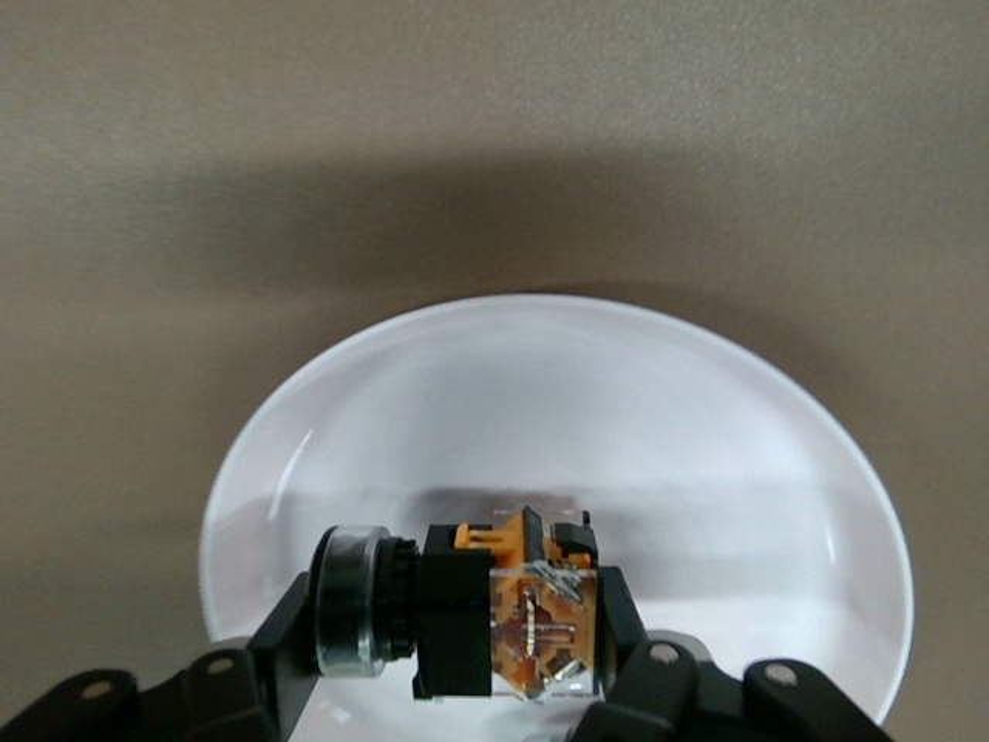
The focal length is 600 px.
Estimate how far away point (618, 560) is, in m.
0.17
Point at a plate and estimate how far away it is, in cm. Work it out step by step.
Pixel: (744, 517)
Edge pixels: (232, 448), (900, 529)
Apparent size = √((900 − 232)² + (529 − 448)²) = 673 px
True size ≈ 16.0 cm
Depth = focal length × true size / apparent size = 600 × 16.0 / 673 = 14.3 cm
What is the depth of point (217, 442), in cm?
17.2
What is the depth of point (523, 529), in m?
0.14
